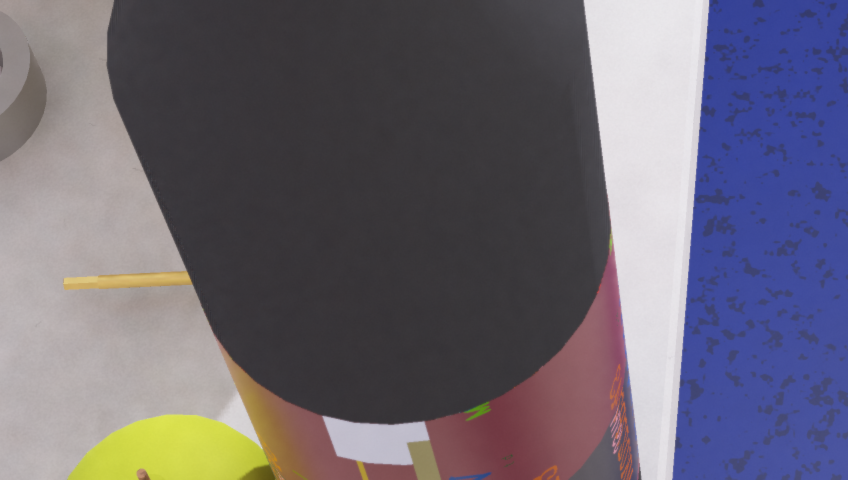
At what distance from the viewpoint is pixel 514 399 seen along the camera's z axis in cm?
49.3

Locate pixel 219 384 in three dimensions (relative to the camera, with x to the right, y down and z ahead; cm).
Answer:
(-5.7, 4.0, 67.5)

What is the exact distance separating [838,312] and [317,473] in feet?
3.30

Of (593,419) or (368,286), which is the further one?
(593,419)

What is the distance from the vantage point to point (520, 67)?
42.2 centimetres

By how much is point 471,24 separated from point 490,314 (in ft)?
0.23

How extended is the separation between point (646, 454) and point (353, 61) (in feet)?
0.88

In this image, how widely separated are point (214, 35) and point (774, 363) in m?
1.10

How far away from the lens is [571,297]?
0.48 meters

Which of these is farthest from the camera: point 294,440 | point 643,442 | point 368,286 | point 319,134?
point 643,442

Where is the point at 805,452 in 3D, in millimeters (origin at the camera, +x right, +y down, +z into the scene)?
(226, 126, 1447)

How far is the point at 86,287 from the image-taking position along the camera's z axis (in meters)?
0.69

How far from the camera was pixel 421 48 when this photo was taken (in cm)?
40.8

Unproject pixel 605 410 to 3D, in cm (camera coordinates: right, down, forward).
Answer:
(4.0, 3.8, 53.7)

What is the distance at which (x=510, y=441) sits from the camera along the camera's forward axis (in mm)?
507

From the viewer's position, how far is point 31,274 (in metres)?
0.70

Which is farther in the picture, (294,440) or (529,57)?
(294,440)

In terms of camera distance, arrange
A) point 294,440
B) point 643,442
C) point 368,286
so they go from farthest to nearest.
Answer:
point 643,442 → point 294,440 → point 368,286

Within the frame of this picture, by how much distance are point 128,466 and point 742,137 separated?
1006mm

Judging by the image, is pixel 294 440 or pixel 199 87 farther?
pixel 294 440

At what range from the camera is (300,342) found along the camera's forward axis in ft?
1.52

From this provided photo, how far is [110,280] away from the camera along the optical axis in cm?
68.3

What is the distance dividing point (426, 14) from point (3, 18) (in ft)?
1.13
